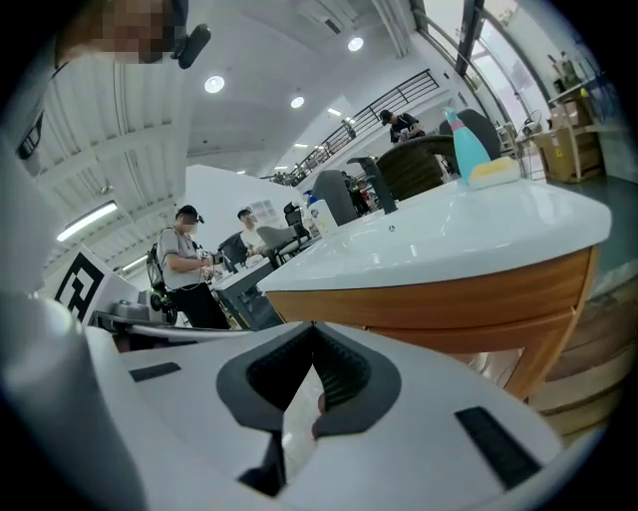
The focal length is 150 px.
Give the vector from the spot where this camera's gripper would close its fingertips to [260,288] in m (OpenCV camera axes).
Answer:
(-0.150, 0.056, 0.301)

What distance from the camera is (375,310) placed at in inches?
7.33

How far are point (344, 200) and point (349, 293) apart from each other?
37.51 inches

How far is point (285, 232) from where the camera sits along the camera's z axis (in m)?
1.54

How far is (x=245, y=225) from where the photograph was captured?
223.5 cm

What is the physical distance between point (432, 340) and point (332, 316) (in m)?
0.16

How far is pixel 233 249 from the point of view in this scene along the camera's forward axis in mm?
2366

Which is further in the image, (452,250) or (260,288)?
(260,288)

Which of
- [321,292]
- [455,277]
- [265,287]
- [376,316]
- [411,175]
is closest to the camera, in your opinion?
[455,277]

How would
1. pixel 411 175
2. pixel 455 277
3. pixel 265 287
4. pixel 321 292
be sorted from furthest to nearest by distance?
1. pixel 411 175
2. pixel 265 287
3. pixel 321 292
4. pixel 455 277

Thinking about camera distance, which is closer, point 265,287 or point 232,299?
point 265,287

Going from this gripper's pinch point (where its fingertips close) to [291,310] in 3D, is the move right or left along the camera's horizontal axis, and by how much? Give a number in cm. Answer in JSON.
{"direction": "left", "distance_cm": 5.2}

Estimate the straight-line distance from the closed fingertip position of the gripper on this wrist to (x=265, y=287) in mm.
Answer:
313

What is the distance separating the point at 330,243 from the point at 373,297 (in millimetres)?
331

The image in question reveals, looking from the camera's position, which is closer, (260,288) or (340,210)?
(260,288)

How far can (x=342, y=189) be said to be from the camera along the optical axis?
1.02 metres

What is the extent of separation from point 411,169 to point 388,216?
33.0 cm

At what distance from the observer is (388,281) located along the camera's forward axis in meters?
0.15

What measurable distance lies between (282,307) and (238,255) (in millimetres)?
2302

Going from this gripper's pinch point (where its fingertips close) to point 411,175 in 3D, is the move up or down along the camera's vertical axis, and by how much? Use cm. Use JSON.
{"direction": "up", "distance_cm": 38.2}

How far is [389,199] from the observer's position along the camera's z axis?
40.6 cm

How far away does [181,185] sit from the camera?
83.66 inches

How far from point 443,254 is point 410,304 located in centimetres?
7.0

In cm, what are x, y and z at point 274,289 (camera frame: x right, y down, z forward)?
(-10.1, 9.6, 35.3)

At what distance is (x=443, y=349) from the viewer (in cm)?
14.1

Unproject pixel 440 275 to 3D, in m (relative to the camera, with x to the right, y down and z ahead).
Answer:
(0.115, 0.023, 0.115)

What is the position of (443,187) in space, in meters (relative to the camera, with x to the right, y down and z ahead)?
(0.363, -0.181, 0.335)
